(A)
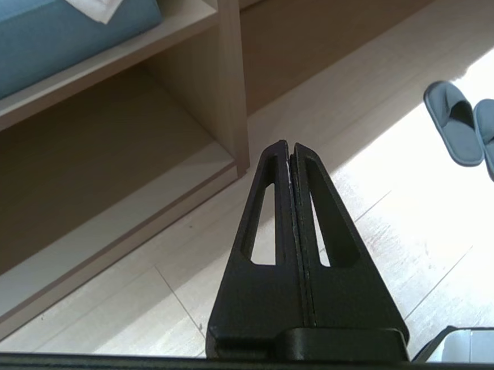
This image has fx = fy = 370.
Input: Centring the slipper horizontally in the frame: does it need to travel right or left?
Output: left
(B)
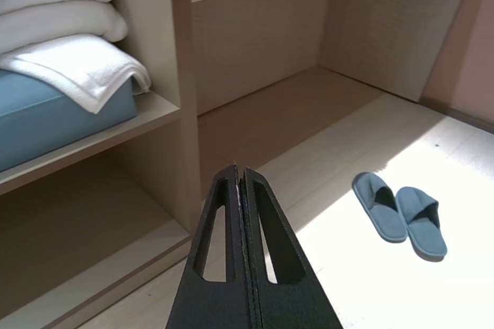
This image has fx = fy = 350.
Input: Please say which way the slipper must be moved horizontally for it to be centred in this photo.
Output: left
